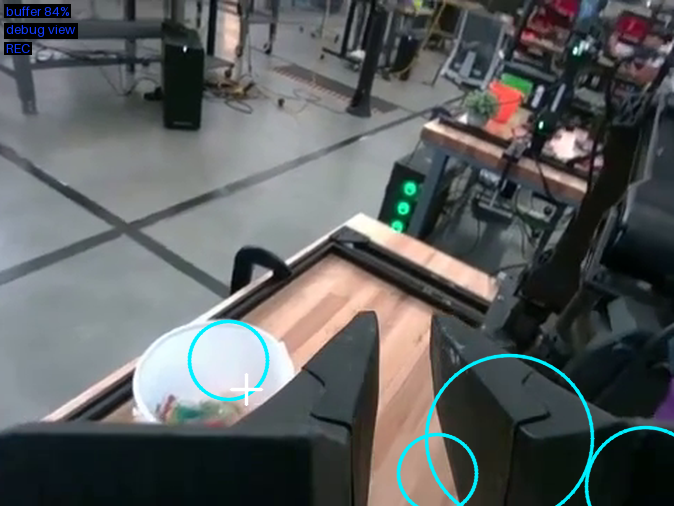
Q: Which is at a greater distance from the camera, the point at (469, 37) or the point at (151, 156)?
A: That would be the point at (469, 37).
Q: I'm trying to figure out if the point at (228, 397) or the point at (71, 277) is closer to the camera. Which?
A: That would be the point at (228, 397).
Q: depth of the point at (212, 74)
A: Around 4.36 meters.
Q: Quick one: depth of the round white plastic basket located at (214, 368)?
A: Maybe 0.51 meters.
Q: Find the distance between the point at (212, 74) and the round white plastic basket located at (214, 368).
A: About 4.37 meters apart.
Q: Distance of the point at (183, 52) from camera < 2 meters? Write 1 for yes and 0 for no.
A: 0
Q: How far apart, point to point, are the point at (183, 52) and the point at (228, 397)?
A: Somewhere around 3.17 meters.
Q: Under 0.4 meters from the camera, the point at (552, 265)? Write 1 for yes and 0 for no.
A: 0
